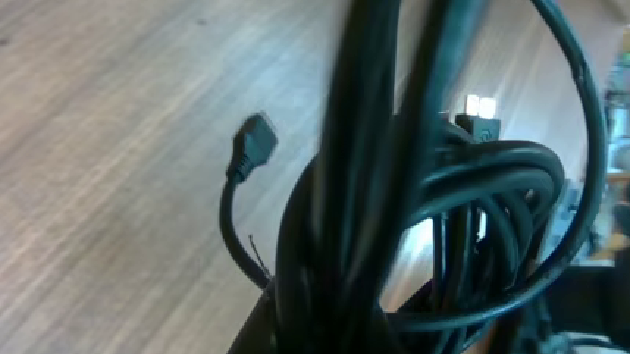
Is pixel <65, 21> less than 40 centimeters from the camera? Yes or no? Yes.
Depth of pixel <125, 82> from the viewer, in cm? Around 30.8 centimeters.
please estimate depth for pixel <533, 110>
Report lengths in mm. It's about 561 millimeters away.
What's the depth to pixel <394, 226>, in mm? Somewhere near 87 millimeters.
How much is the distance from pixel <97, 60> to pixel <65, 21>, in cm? Approximately 3.0 centimeters.
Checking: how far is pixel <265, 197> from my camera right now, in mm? It's roughly 350 millimeters from the lens.
